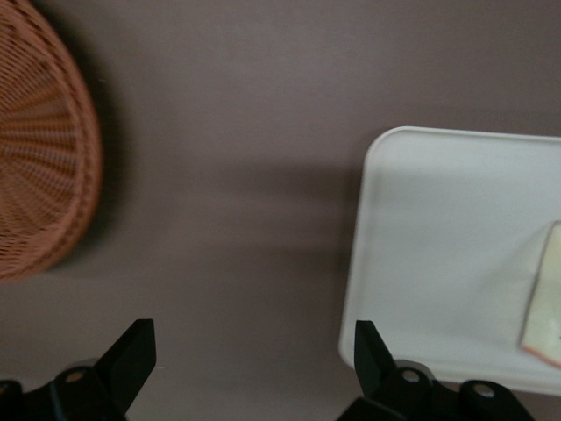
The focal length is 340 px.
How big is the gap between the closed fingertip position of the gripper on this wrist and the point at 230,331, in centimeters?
24.8

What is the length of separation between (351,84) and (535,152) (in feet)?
0.578

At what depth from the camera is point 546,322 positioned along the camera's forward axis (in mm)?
346

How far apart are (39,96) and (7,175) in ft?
0.312

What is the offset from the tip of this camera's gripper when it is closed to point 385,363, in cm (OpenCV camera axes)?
(4.7, -0.2, -4.9)

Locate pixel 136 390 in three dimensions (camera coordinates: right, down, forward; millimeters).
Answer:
(-57, 68, 130)

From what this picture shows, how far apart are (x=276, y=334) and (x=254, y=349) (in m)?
0.034

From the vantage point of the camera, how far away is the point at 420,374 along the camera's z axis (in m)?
0.104

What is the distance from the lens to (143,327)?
0.448ft

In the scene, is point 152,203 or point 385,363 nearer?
point 385,363

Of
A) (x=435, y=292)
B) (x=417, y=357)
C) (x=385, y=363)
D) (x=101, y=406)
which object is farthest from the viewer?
(x=417, y=357)

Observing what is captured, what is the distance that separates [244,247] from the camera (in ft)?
1.184

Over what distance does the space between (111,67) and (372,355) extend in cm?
33.6

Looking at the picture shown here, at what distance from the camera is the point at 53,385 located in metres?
0.101

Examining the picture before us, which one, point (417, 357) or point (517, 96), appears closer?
point (517, 96)

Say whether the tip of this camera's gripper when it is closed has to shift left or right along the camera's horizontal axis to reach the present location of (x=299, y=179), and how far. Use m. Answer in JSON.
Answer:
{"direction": "right", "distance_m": 0.028}

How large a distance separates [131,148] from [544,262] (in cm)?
42.3

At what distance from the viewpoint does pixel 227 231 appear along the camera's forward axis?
357 millimetres

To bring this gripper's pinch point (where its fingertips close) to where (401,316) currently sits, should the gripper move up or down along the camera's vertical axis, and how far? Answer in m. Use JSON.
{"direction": "down", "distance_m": 0.055}

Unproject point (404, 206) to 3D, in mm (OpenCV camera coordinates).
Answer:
(118, -8, 328)

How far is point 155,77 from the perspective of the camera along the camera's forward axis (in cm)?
31.8

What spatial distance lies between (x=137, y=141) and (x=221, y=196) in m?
0.099

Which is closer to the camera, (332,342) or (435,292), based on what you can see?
(435,292)

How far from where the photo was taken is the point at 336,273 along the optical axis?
14.13 inches

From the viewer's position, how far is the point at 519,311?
348 millimetres

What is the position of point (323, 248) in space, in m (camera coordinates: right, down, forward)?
(0.041, 0.035, 0.353)

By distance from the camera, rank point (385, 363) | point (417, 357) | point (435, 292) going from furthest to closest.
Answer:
point (417, 357), point (435, 292), point (385, 363)
